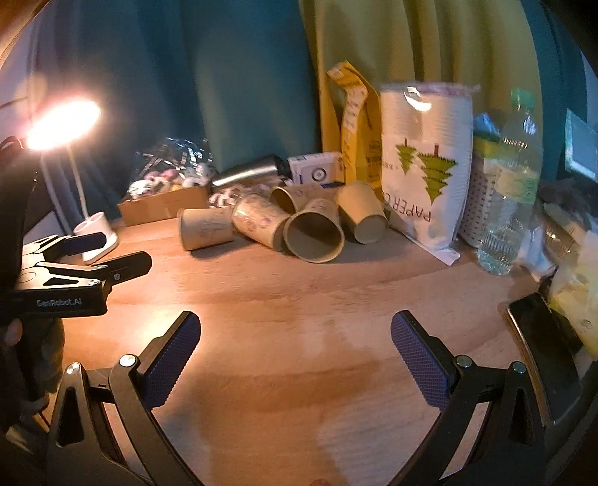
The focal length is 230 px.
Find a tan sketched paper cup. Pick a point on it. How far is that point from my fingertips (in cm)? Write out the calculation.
Where the fingertips would meet: at (298, 308), depth ~ 12.9 cm
Tan sketched paper cup: at (258, 218), depth ~ 32.0 cm
Forward = object depth - fingertip depth = 32.0 - 12.9 = 19.1 cm
Right of the fingertips ~ -5.4 cm
Down from the fingertips ~ -7.4 cm
Distance = sqrt(forward**2 + right**2 + down**2) = sqrt(19.1**2 + (-5.4)**2 + (-7.4)**2) = 21.2 cm
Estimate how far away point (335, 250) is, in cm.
30.4
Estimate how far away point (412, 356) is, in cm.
8.3
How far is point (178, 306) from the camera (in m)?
0.263
